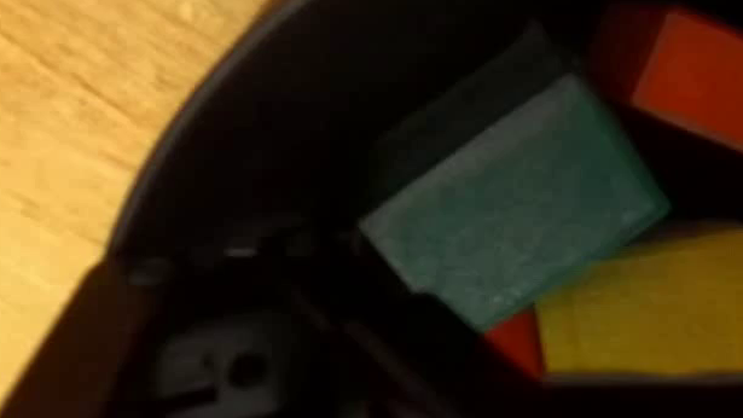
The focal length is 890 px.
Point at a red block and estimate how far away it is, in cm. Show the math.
Location: (739, 90)
Edges: (696, 133), (737, 31)
Size in pixels = √((737 - 696)² + (133 - 31)²) = 110 px
True size ≈ 1.7 cm
Depth = focal length × true size / size in pixels = 890 × 1.7 / 110 = 13.8 cm
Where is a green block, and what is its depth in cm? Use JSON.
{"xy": [522, 197], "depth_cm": 13.3}
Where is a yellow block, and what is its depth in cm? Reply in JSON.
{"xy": [667, 307], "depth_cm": 14.5}
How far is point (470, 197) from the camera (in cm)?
13.3
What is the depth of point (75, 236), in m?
0.181
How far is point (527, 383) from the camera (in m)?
0.086
